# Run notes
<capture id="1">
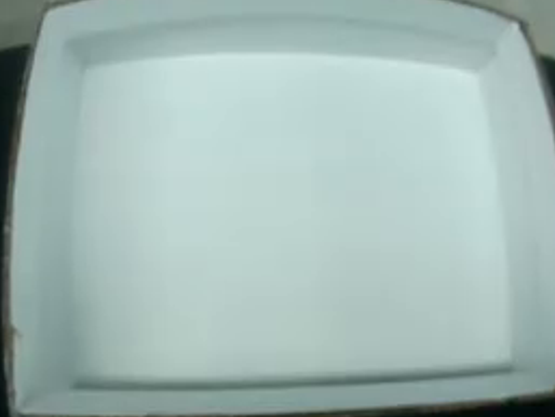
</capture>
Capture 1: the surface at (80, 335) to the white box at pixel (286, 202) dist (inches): 7.6
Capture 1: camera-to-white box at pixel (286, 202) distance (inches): 14.2
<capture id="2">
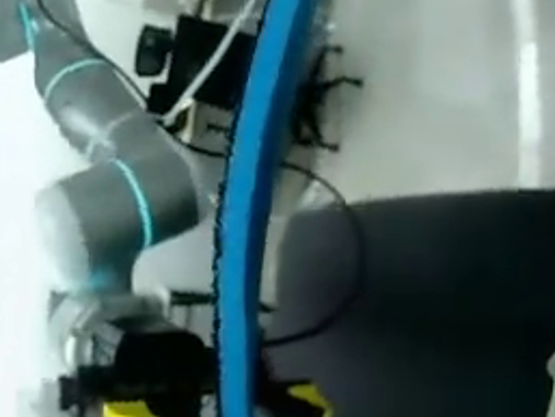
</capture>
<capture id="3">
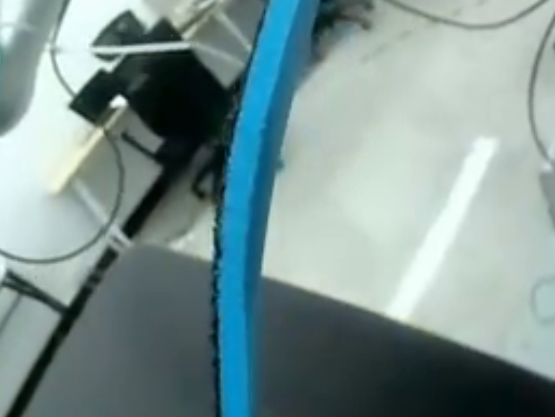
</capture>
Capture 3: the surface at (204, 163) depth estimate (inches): 105.3
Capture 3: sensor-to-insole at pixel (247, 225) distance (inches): 3.1
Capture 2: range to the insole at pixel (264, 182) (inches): 3.2
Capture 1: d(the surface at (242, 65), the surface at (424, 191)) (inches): 7.4
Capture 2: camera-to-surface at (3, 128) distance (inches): 107.1
